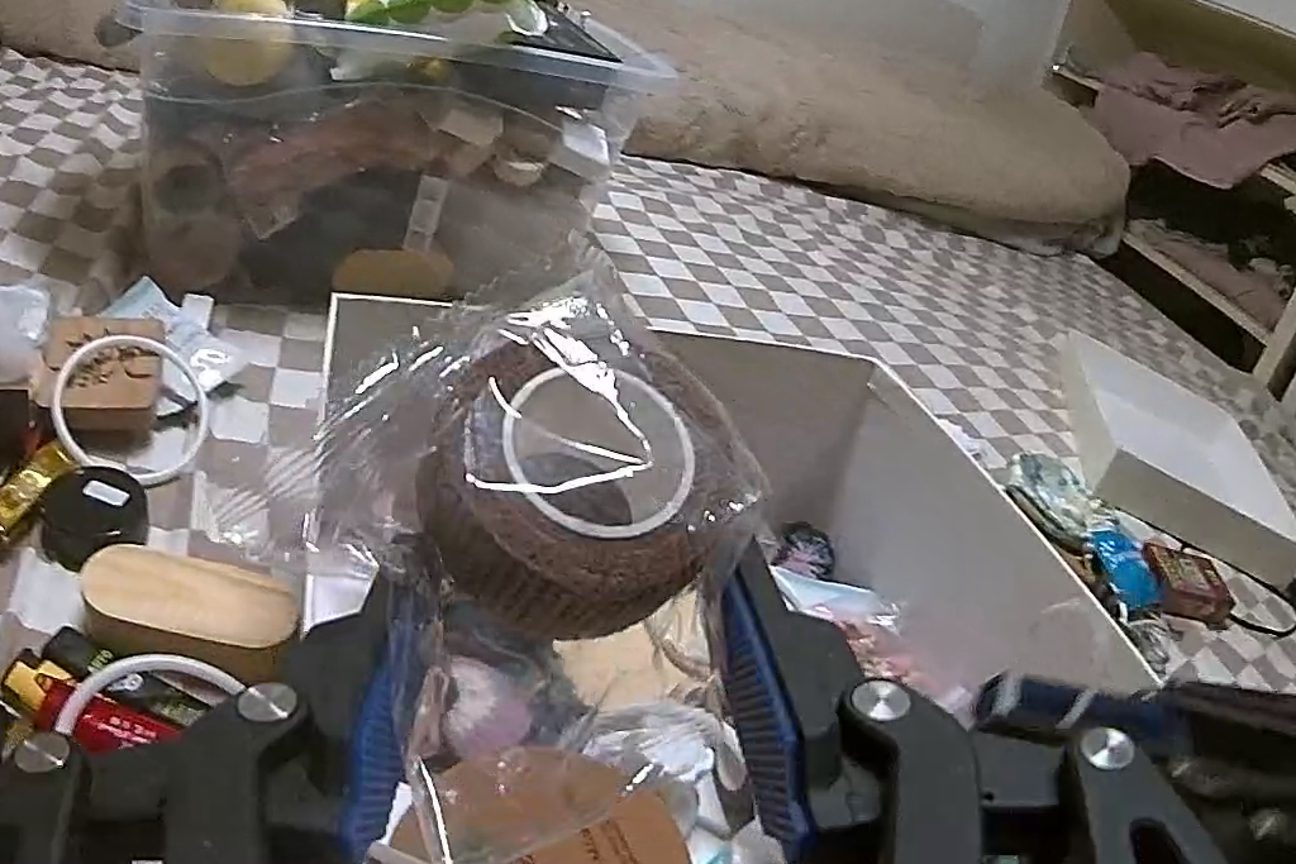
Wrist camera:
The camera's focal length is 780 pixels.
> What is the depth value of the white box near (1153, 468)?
514 millimeters
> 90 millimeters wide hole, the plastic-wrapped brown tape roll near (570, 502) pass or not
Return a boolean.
true
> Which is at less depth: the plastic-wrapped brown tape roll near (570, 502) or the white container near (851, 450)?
the plastic-wrapped brown tape roll
